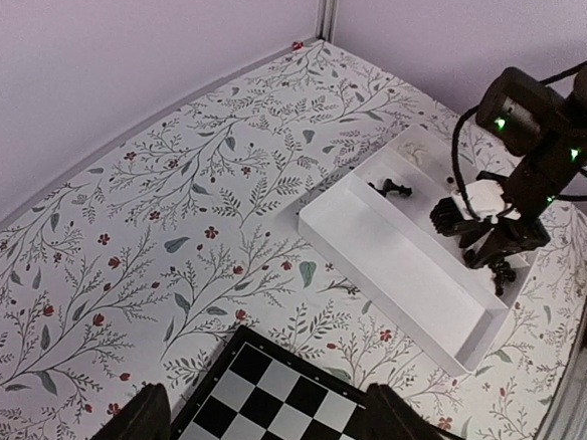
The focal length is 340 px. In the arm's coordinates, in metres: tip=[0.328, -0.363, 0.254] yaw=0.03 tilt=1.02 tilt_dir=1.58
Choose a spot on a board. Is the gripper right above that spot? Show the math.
Board: pixel (278, 415)
Going straight down, the gripper lands at: (261, 418)
Offset right in the image: about 0.016 m
Offset up in the image: about 0.004 m
Image right, in the arm's axes = (cos(yaw), sin(yaw)) = (cos(0.03), sin(0.03)) = (1.000, 0.030)
Image up, in the arm's axes = (-sin(yaw), cos(yaw)) = (-0.030, 1.000)
Move = offset right * image right + offset up * image up = 0.016 * (1.000, 0.030) + 0.004 * (-0.030, 1.000) = (0.016, 0.004) m
Target = tip + move = (0.328, -0.363) + (0.016, 0.004) = (0.344, -0.359) m
Distance to move = sqrt(0.016^2 + 0.004^2) = 0.016 m
Lined up (within 0.02 m)? 0.016 < 0.02, so yes
